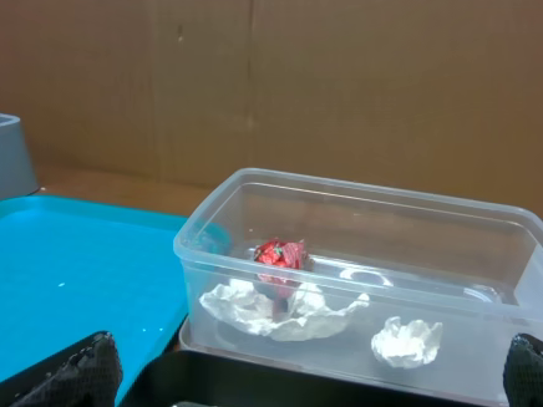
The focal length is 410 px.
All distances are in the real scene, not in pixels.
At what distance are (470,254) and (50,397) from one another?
43.3cm

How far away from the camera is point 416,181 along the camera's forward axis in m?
0.587

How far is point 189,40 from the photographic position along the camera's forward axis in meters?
0.580

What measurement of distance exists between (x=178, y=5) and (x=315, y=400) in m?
0.522

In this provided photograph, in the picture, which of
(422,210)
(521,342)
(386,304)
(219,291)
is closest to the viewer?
(521,342)

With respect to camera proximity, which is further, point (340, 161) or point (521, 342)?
point (340, 161)

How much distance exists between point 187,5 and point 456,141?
416mm

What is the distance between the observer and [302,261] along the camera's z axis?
42.5 cm

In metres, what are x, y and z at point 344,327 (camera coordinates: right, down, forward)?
(0.054, 0.092, 0.292)

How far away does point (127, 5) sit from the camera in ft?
1.905

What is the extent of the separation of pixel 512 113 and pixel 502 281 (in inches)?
9.58

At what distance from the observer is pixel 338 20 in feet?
1.719

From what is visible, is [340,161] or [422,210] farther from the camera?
[340,161]

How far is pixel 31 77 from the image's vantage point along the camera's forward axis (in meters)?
0.665

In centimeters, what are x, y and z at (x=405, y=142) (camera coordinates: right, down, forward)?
(19.4, -8.8, 56.7)

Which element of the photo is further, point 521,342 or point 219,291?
point 219,291

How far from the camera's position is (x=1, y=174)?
0.560 m

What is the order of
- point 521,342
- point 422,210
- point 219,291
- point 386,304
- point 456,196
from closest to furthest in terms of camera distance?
point 521,342, point 386,304, point 219,291, point 422,210, point 456,196

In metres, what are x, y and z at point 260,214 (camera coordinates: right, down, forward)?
(-0.011, 0.013, 0.461)

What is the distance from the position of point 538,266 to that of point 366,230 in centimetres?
17.2

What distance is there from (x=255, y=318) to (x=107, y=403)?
22.4 centimetres

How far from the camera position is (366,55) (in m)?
0.532

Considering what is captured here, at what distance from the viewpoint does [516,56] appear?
48.8cm
